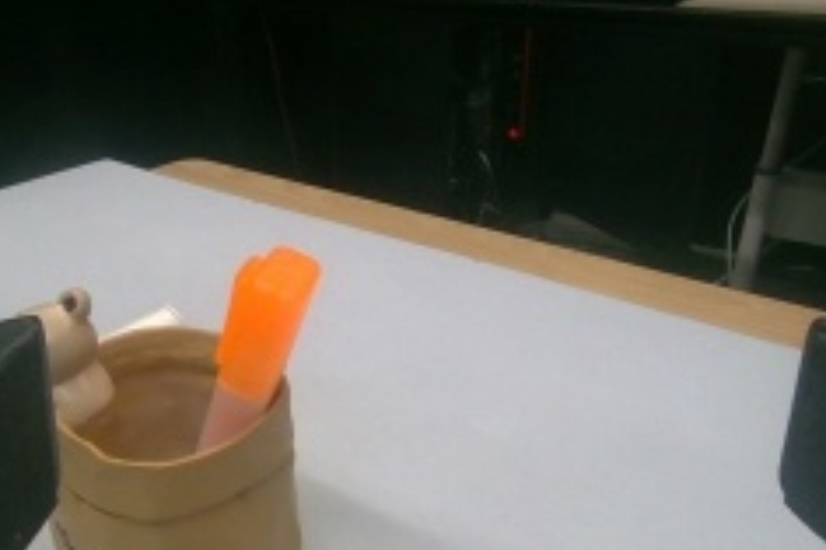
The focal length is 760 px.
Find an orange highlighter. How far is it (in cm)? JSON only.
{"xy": [278, 275], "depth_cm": 20.0}
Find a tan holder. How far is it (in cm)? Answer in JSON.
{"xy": [176, 530], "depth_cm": 20.6}
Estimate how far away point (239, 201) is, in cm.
61.0
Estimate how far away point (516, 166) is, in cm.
216.4
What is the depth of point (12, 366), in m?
0.08
